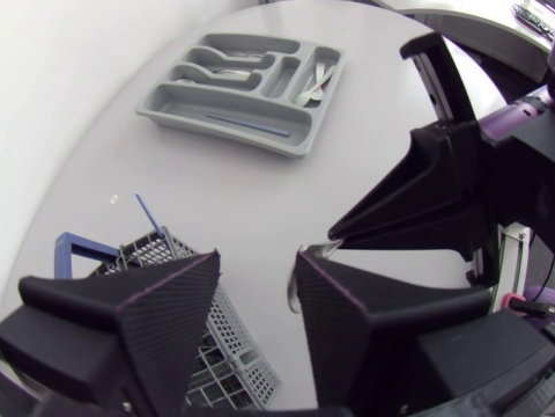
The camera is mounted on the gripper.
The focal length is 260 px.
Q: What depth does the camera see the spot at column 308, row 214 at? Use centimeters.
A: Around 36.9cm
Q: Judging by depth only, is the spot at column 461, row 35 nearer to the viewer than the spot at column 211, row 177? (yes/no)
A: No
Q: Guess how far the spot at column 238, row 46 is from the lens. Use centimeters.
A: Around 53.3cm
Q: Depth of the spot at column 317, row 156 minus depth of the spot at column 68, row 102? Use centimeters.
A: Around -6.3cm
